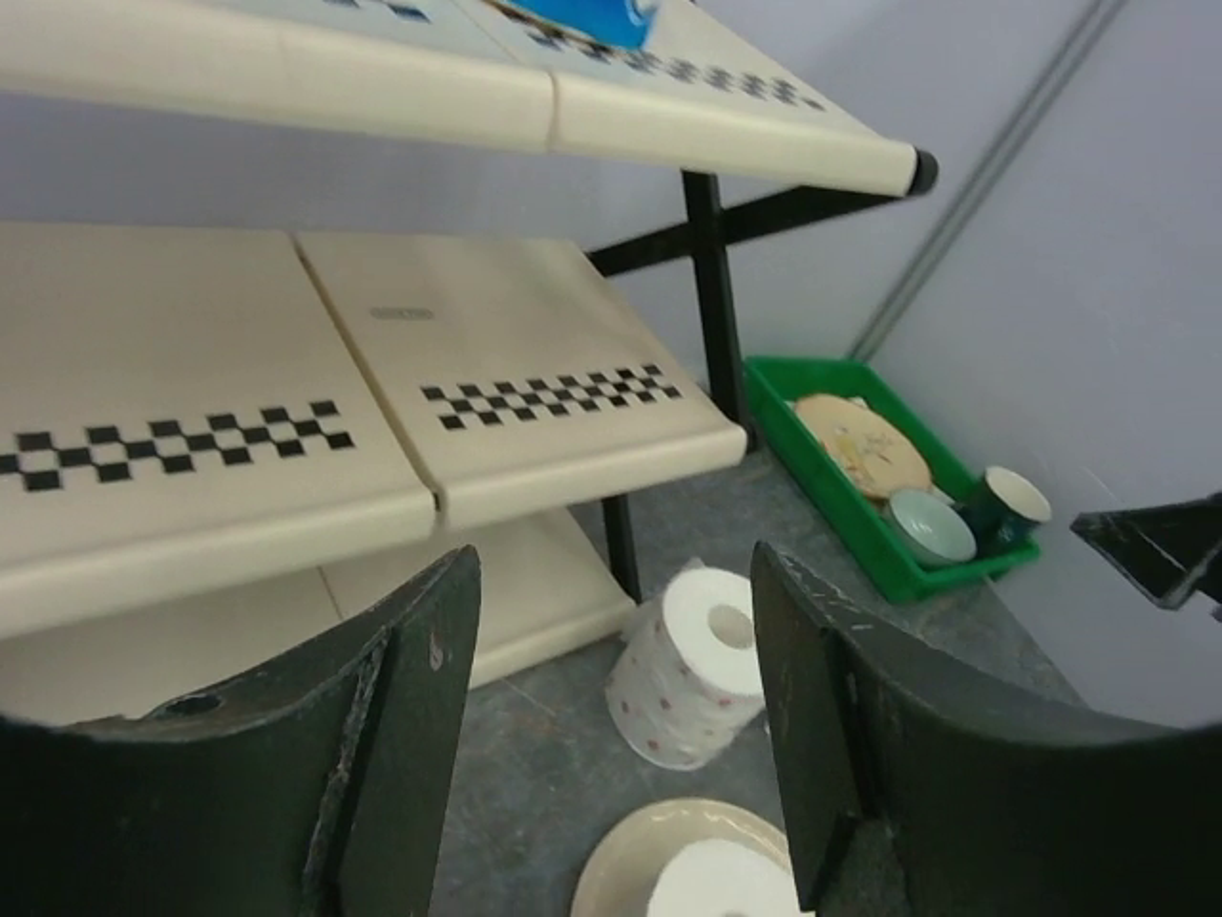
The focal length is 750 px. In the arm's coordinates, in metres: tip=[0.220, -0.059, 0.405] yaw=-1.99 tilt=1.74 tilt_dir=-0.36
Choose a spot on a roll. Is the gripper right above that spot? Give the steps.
Roll: at (684, 688)
Where the gripper would land: (444, 881)
Error right in the image ≈ 0.159 m
Error up in the image ≈ 0.190 m
Image right, in the arm's axes = (cos(yaw), sin(yaw)) = (cos(-1.99), sin(-1.99)) = (-0.407, -0.913)
Image up, in the arm's axes = (-sin(yaw), cos(yaw)) = (0.913, -0.407)
Move = error right * image right + error up * image up = 0.159 * (-0.407, -0.913) + 0.190 * (0.913, -0.407) = (0.109, -0.222) m
New position = tip + move = (0.220, -0.059) + (0.109, -0.222) = (0.329, -0.281) m
Length of the move = sqrt(0.109^2 + (-0.222)^2) = 0.247 m
Lined up (within 0.02 m)? 0.247 >= 0.02, so no
